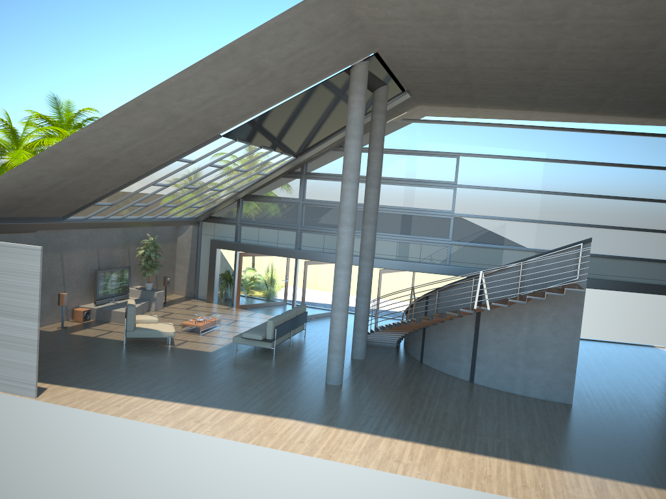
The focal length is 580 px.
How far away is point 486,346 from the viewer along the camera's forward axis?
1327 centimetres

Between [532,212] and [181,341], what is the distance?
431 inches

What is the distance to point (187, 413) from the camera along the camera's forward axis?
10.3 m

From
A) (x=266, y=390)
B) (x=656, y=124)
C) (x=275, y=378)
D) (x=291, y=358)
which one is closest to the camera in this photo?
(x=266, y=390)

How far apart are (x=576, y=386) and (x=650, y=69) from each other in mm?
7330

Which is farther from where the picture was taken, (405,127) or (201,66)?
(405,127)

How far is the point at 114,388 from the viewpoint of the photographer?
11.2m

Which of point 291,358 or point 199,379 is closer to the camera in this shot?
point 199,379

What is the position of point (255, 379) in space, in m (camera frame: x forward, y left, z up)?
(12.51, 1.69, -2.82)

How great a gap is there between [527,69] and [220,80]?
21.8ft

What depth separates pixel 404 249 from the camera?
1833cm

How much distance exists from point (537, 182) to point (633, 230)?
10.3 ft

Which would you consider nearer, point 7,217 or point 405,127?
point 7,217

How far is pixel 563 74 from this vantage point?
12567 millimetres

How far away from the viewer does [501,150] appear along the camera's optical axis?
57.7 feet

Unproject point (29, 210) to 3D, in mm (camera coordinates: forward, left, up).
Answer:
(12700, 6681, 852)

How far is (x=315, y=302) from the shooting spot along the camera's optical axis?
1941 centimetres

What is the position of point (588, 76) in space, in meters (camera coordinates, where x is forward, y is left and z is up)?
(12.56, -5.56, 3.78)

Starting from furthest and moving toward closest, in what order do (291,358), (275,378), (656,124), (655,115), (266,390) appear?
(656,124), (655,115), (291,358), (275,378), (266,390)

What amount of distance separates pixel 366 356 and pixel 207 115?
290 inches

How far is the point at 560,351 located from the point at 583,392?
5.69 ft

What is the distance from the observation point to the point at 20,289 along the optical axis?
34.0 ft

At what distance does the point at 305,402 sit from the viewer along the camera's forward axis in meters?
11.3
